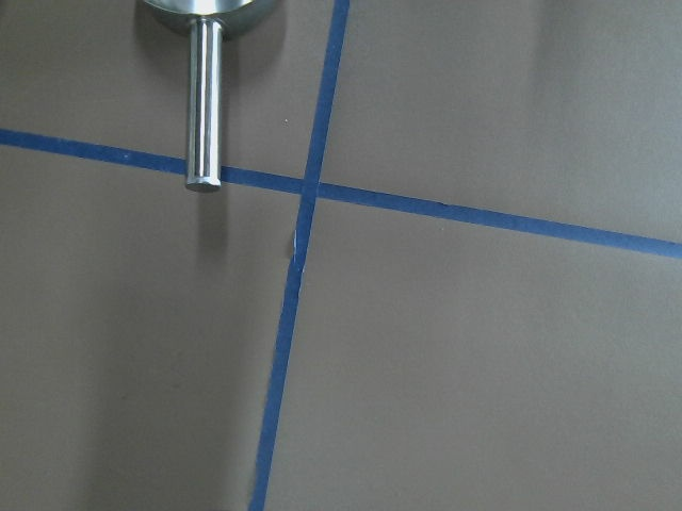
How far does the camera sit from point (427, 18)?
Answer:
~12.8 in.
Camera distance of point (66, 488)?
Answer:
~12.0 in.
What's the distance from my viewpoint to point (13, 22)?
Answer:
~12.2 in.
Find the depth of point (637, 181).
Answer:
~13.0 in.
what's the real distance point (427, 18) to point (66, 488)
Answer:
~14.9 in.
